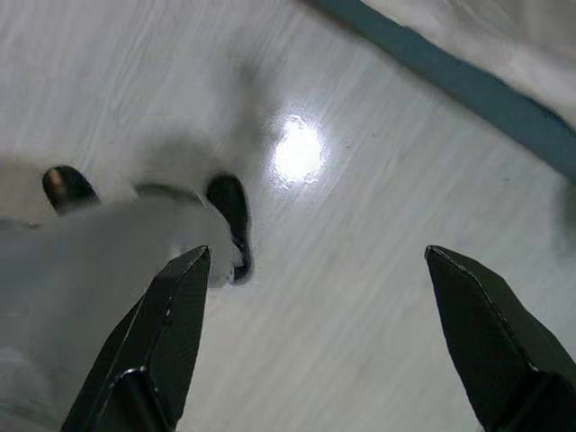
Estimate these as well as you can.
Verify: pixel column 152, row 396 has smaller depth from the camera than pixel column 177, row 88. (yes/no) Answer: yes
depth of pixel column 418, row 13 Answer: about 15.0 inches
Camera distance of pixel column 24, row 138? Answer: about 22.1 inches
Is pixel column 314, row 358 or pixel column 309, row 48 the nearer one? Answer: pixel column 309, row 48
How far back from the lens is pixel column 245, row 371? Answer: about 26.3 inches
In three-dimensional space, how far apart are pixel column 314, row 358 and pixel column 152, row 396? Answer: about 25.6 inches
